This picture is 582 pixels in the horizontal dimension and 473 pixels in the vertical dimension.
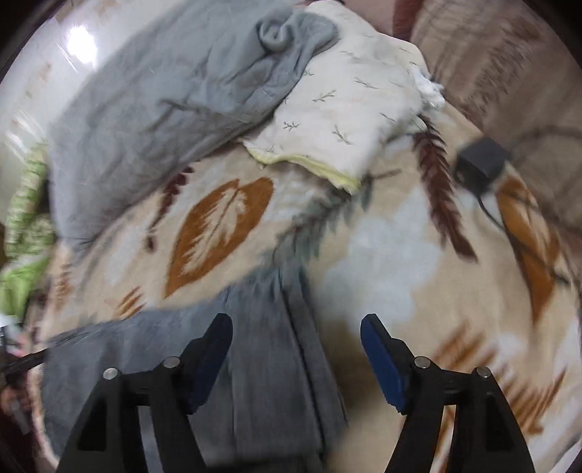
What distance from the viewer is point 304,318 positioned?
0.140 m

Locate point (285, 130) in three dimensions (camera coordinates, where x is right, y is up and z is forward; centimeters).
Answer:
(-0.6, 12.4, 24.7)

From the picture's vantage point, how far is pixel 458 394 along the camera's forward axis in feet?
0.164

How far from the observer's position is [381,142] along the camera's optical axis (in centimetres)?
20.5

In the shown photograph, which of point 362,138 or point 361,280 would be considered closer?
point 361,280

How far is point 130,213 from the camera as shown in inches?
12.80

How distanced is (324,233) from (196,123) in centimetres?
21.8

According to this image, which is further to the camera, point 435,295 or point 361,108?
point 361,108

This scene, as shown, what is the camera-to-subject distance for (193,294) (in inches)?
8.38

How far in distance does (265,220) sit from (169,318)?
0.463 feet

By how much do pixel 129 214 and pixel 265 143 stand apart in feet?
0.859

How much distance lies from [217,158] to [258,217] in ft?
0.476

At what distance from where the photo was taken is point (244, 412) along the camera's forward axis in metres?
0.104

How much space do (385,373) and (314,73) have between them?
0.283 meters

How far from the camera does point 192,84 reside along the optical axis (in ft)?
0.715

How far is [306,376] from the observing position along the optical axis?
0.113 metres

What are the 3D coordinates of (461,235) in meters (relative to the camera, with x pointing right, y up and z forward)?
(0.148, 0.005, 0.159)

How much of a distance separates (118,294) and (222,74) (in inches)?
12.46

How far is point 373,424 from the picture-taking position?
0.110m

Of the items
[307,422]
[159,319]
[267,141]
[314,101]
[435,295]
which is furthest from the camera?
[267,141]

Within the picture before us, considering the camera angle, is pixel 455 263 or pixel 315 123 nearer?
pixel 455 263

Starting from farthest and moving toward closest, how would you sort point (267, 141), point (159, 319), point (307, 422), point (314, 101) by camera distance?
point (267, 141) > point (314, 101) > point (159, 319) > point (307, 422)

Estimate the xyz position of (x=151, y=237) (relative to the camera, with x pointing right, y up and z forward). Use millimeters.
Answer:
(-196, 3, 280)
